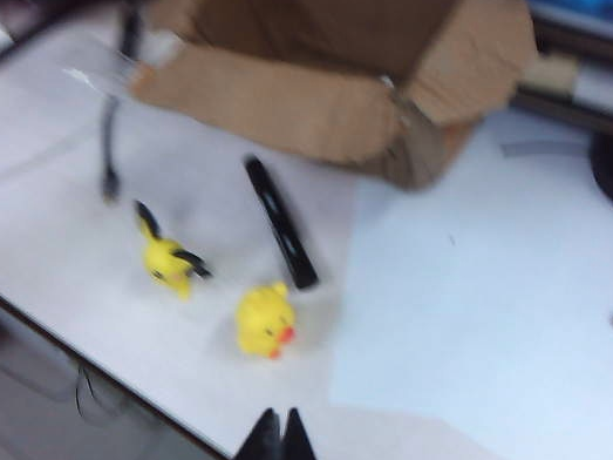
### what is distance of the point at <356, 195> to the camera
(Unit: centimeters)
45 centimeters

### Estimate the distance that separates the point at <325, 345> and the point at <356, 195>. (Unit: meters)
0.14 meters

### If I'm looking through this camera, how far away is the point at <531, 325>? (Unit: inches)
15 inches

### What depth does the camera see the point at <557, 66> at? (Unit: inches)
16 inches

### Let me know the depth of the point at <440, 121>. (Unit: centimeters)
31 centimeters

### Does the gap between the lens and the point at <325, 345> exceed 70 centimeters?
No

